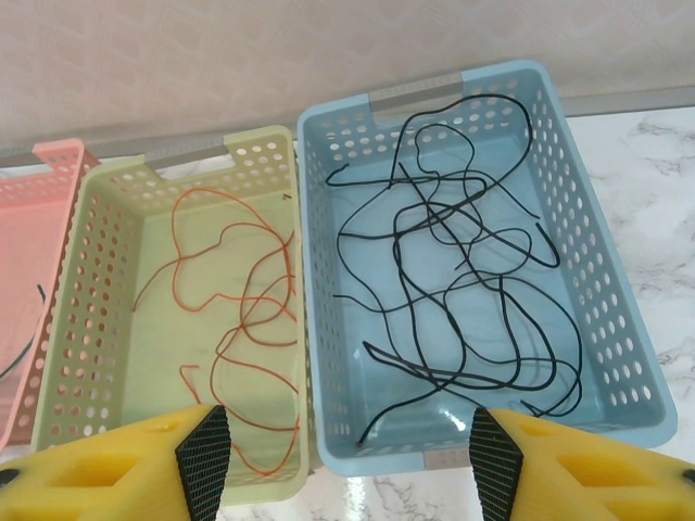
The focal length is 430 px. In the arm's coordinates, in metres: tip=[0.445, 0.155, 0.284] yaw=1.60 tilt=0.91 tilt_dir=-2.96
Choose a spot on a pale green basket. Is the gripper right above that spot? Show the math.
Pale green basket: at (99, 327)
Going straight down, the gripper lands at: (411, 450)
Offset right in the picture ≈ -0.281 m
Offset up in the picture ≈ 0.106 m
Picture right, in the arm's axes = (cos(yaw), sin(yaw)) = (cos(1.60), sin(1.60)) = (-0.029, 1.000)
Picture up, in the arm's axes = (-sin(yaw), cos(yaw)) = (-1.000, -0.029)
Move = offset right × picture right + offset up × picture up = -0.281 × (-0.029, 1.000) + 0.106 × (-1.000, -0.029) = (-0.098, -0.284) m
New position = tip + move = (0.445, 0.155) + (-0.098, -0.284) = (0.347, -0.129) m
Length of the move = √((-0.098)² + (-0.284)²) = 0.300 m
Lined up (within 0.02 m)? 0.300 ≥ 0.02, so no
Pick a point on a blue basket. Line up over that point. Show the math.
Blue basket: at (608, 262)
Going straight down, the gripper lands at: (411, 450)
Offset right in the picture ≈ 0.136 m
Offset up in the picture ≈ 0.113 m
Picture right, in the arm's axes = (cos(yaw), sin(yaw)) = (cos(1.60), sin(1.60)) = (-0.029, 1.000)
Picture up, in the arm's axes = (-sin(yaw), cos(yaw)) = (-1.000, -0.029)
Move = offset right × picture right + offset up × picture up = 0.136 × (-0.029, 1.000) + 0.113 × (-1.000, -0.029) = (-0.117, 0.133) m
New position = tip + move = (0.445, 0.155) + (-0.117, 0.133) = (0.328, 0.288) m
Length of the move = √((-0.117)² + 0.133²) = 0.177 m
Lined up to begin with (within 0.02 m)? 0.177 ≥ 0.02, so no
